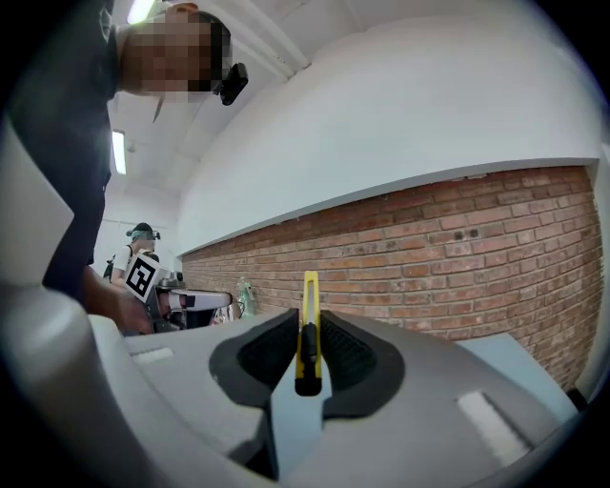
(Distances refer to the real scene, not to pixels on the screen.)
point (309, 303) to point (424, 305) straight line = 24.0 inches
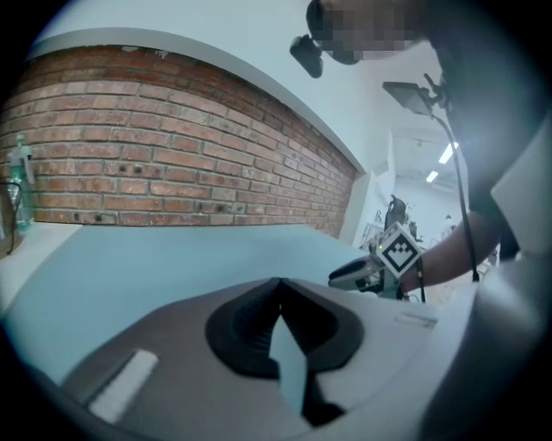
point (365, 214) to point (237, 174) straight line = 63.5 inches
